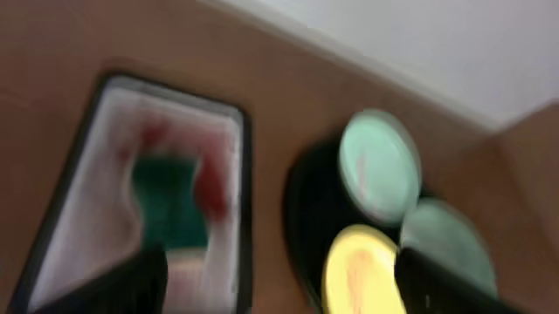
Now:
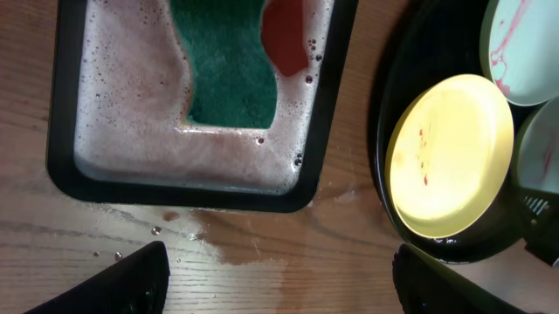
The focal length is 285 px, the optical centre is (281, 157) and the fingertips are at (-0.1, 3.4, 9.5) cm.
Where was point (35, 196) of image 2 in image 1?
out of view
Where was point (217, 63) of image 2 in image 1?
[162, 213]
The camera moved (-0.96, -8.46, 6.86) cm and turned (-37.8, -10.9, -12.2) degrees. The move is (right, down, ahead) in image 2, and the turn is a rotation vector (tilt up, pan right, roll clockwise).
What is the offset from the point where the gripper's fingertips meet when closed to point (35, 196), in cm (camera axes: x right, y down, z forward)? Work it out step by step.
Same point in image 1: out of view, so can't triangulate
Depth ~ 20.4 cm
Right of the camera ~ -17.9 cm
Down from the camera ~ 2.8 cm
Offset = (right, down, depth) - fingertips = (-17.9, 2.8, 20.4) - (-0.1, 3.4, 9.5) = (-17.8, -0.6, 10.9) cm
Would closing now pinch that exact spot? no
